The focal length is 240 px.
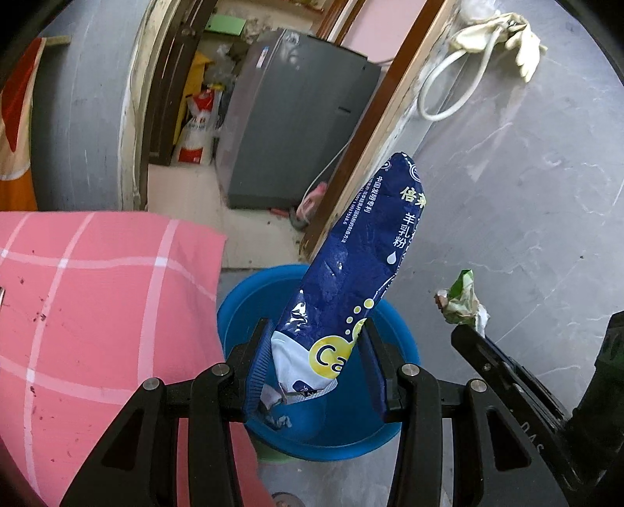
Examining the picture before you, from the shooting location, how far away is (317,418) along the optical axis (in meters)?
0.416

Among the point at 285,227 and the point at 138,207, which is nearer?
the point at 138,207

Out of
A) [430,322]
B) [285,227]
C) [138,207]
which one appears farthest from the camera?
[285,227]

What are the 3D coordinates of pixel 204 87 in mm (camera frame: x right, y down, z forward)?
(-645, -1038, 1028)

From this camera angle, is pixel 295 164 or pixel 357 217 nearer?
pixel 357 217

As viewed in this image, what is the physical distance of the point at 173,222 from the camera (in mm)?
195

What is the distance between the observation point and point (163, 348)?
11.4 centimetres

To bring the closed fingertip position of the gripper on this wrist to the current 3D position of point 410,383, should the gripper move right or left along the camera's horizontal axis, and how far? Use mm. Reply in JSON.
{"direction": "right", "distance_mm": 32}

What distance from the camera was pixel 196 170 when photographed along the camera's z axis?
121.0 centimetres

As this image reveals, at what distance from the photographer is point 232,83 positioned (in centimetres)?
103.0

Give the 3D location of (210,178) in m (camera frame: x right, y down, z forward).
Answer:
(-0.578, -0.479, 1.204)

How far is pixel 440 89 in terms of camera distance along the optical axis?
0.518m

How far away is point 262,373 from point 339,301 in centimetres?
5.0

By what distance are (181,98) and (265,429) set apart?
1420mm

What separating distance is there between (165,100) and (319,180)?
95.8cm

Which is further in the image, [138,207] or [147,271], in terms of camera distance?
[138,207]

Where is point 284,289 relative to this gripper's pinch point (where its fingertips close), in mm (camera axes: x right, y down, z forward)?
(-41, 3, 214)

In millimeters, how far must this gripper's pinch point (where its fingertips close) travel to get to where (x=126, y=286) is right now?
132

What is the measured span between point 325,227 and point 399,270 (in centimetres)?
32.5

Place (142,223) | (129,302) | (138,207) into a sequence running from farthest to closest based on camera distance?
1. (138,207)
2. (142,223)
3. (129,302)

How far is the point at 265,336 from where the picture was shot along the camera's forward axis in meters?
0.098

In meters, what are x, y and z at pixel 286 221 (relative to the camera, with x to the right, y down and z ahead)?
(-0.133, -0.206, 1.167)

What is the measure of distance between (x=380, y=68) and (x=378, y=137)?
48.2cm

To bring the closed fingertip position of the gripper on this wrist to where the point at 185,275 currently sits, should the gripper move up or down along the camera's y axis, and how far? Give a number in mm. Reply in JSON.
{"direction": "up", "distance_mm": 25}

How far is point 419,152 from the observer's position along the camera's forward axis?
670mm

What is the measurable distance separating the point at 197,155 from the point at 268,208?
2.017 feet

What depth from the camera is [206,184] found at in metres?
1.146
